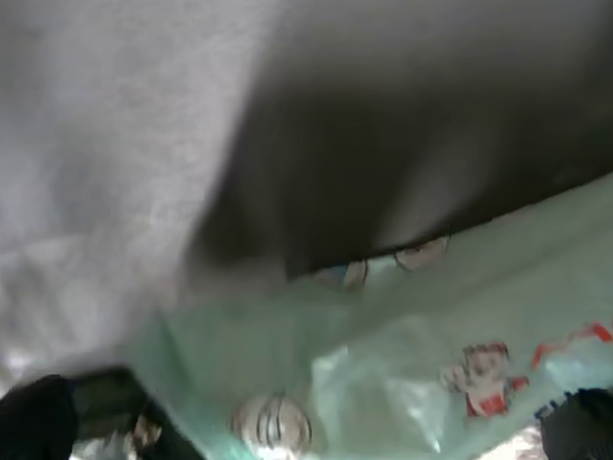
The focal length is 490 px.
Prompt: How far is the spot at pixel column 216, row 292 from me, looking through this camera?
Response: About 117mm.

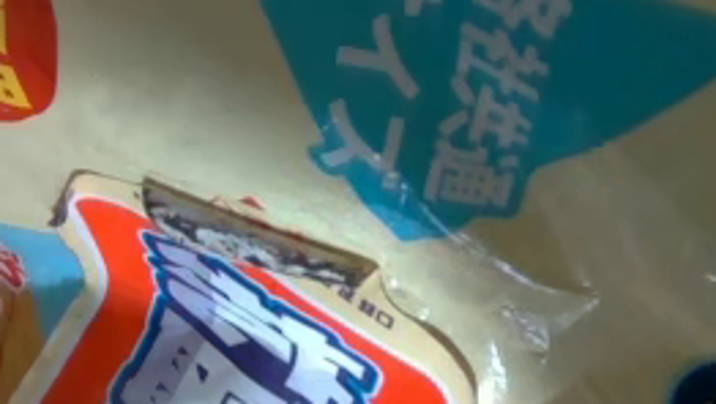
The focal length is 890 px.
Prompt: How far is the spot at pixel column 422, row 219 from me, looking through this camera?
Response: About 66mm.

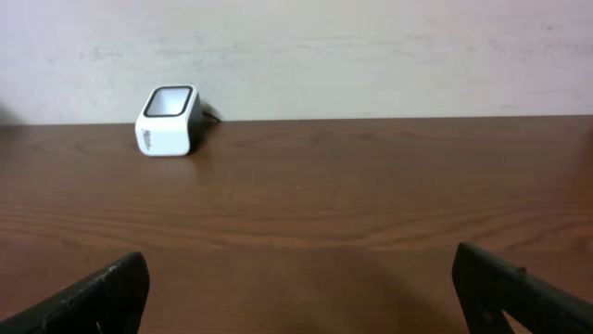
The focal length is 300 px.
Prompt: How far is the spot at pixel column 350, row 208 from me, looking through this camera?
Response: About 368mm.

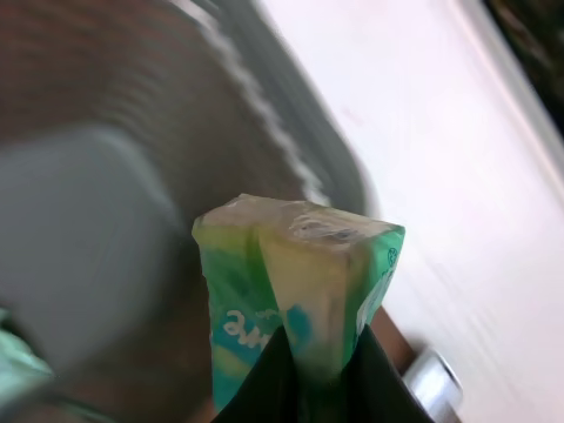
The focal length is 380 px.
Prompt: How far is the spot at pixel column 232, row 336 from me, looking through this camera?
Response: About 112mm.

